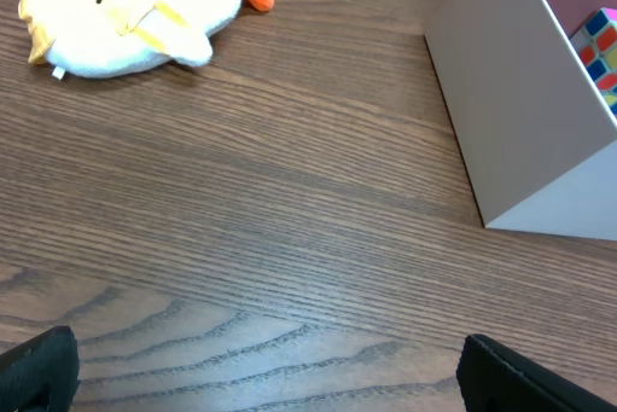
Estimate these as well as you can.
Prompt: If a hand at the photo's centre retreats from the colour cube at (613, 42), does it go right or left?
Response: left

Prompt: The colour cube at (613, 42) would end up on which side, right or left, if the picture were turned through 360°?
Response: right

